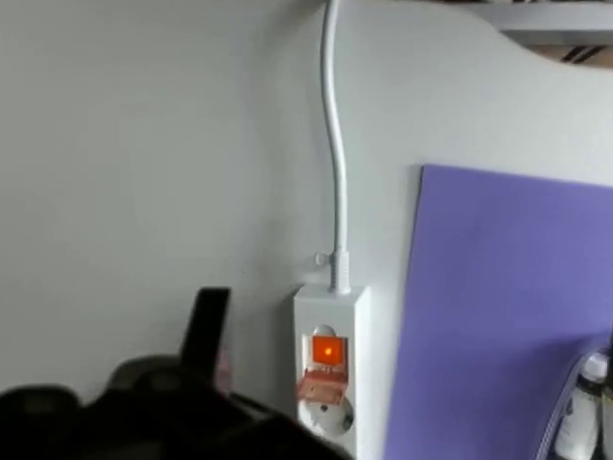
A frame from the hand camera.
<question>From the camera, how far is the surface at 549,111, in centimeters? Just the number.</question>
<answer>45.9</answer>
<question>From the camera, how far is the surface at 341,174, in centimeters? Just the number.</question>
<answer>48.7</answer>
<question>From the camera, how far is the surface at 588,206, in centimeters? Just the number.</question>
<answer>46.3</answer>
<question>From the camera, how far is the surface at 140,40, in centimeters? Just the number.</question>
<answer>52.2</answer>
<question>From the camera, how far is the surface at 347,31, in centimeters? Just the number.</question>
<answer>48.1</answer>
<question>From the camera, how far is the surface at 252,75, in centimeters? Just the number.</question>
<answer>50.6</answer>
